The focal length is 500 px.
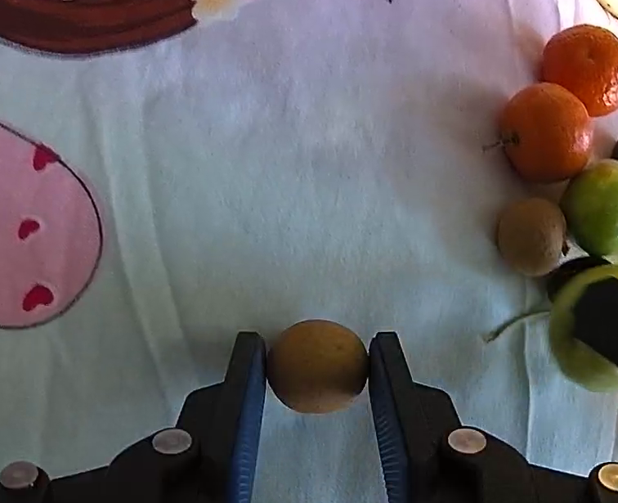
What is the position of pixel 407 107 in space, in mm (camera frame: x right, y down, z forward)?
(34, -49, 164)

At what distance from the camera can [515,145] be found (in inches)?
6.47

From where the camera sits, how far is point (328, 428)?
0.137 m

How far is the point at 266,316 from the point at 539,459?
11.1 centimetres

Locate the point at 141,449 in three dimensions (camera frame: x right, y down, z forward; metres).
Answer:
(-0.028, 0.034, 0.077)

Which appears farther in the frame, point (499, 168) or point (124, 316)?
point (499, 168)

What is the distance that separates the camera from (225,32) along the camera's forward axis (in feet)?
0.492

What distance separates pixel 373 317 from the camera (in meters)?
0.147

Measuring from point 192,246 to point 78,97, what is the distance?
0.057 metres

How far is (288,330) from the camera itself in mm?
121

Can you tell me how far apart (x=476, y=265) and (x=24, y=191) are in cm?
14.2

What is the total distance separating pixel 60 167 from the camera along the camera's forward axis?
12.7cm

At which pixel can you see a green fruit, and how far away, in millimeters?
(606, 206), 147 millimeters

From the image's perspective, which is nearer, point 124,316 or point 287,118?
point 124,316

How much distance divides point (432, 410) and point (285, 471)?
0.058m

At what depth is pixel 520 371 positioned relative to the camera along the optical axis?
15.9 cm

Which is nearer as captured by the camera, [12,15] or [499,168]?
[12,15]

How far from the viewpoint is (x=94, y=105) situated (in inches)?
5.26

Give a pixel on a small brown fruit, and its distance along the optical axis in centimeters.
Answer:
[320, 366], 11.4 centimeters
